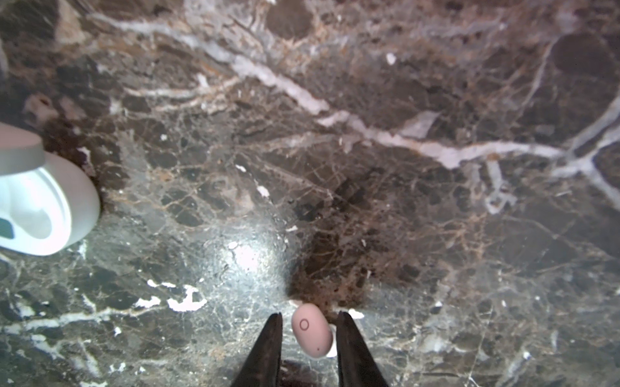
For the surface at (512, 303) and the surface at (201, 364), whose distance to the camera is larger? the surface at (201, 364)
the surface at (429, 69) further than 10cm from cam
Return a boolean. false
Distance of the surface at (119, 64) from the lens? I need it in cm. about 8.5cm
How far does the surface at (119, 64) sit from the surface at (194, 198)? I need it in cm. about 5.6cm
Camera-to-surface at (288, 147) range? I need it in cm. about 8.8cm
